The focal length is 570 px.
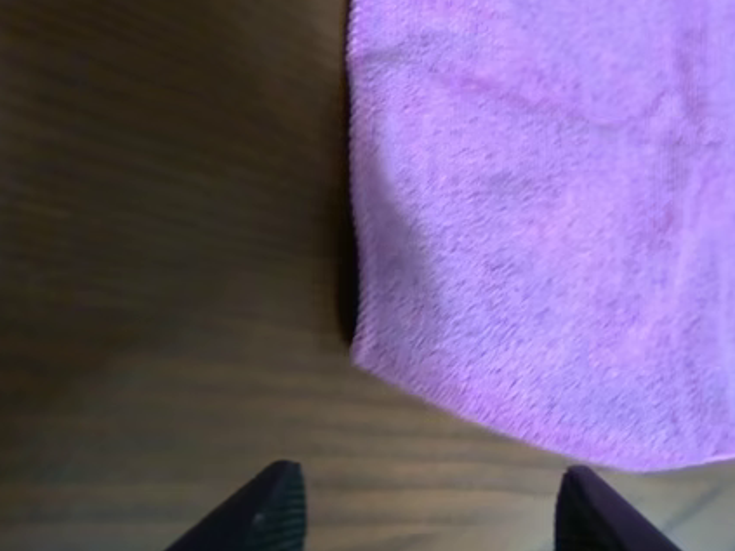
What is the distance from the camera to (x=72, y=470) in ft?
0.408

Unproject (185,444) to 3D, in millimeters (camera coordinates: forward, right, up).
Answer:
(136, -42, -40)

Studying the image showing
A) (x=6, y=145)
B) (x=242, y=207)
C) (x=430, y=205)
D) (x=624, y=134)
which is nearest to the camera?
(x=6, y=145)

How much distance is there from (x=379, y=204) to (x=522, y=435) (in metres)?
0.094

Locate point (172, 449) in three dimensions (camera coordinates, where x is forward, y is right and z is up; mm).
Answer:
(135, -45, -40)

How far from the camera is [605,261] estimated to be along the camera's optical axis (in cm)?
21.3

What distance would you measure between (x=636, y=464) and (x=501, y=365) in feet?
0.316

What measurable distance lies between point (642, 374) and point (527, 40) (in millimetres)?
142

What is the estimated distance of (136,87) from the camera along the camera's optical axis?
0.131 metres

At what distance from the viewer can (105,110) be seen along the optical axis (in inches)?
5.02

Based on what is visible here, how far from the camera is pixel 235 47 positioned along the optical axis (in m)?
0.142

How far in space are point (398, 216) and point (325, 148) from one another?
2.8cm

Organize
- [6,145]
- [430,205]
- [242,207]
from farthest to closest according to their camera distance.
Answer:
1. [430,205]
2. [242,207]
3. [6,145]

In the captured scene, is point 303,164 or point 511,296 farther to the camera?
point 511,296

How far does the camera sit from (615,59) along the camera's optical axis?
0.704 ft

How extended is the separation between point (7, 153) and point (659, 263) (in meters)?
0.228

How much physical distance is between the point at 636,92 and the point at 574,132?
4.5cm

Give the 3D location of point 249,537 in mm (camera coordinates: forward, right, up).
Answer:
(70, -14, -32)

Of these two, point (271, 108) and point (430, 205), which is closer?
point (271, 108)

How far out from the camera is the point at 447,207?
0.172 m

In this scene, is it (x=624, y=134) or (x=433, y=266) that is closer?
(x=433, y=266)

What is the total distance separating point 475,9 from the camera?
0.178 metres

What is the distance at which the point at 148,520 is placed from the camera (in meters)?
0.132
